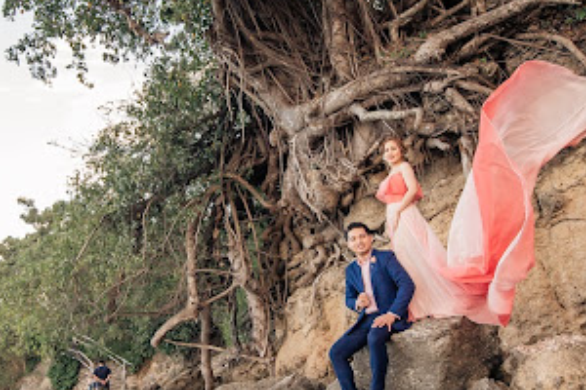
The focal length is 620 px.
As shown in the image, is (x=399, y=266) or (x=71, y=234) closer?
(x=399, y=266)

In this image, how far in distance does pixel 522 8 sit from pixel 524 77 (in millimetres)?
2040

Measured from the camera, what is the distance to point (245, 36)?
8983 mm

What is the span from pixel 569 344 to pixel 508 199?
3.78 ft

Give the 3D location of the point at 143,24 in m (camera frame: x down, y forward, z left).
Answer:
(-2.62, 9.51, 2.32)

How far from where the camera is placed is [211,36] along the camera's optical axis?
927 cm

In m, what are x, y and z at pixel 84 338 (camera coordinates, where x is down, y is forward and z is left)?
(3.74, 15.48, 5.44)

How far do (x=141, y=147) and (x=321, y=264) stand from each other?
3.44 metres

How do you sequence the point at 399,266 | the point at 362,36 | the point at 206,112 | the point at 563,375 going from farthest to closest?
the point at 206,112 → the point at 362,36 → the point at 399,266 → the point at 563,375

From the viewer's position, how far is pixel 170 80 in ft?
32.3

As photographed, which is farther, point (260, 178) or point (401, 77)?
point (260, 178)

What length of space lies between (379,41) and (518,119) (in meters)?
3.42

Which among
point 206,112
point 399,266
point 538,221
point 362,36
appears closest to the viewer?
point 399,266

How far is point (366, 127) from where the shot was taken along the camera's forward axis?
26.6 ft

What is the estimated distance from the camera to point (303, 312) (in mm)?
9143

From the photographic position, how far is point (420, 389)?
16.9 feet

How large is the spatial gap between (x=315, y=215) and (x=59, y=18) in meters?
4.94

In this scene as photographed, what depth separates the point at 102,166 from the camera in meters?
9.86

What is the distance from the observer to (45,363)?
29.3 m

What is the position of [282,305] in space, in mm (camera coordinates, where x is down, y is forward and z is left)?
(1784, 9988, 202)

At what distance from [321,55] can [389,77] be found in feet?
5.65

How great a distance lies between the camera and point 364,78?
298 inches

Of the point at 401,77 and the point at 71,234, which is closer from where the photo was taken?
the point at 401,77
